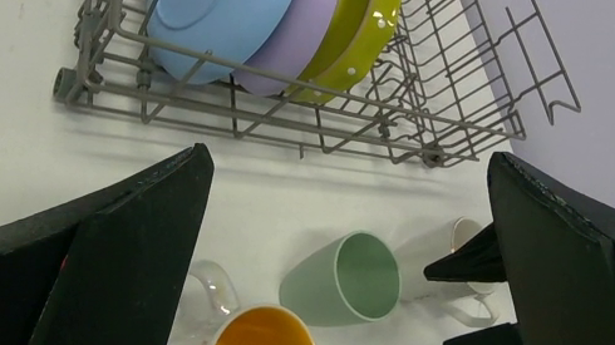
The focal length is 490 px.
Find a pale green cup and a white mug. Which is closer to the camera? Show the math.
Pale green cup: pixel (342, 301), depth ≈ 40.6 cm
White mug: pixel (434, 245), depth ≈ 53.4 cm
Compare the depths: 40.6 < 53.4
Closer to the camera: pale green cup
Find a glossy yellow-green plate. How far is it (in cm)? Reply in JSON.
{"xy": [362, 28], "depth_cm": 42.7}
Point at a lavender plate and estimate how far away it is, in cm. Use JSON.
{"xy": [286, 53], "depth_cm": 39.3}
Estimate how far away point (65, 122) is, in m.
0.415
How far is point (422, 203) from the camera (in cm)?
68.9
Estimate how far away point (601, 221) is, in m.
0.090
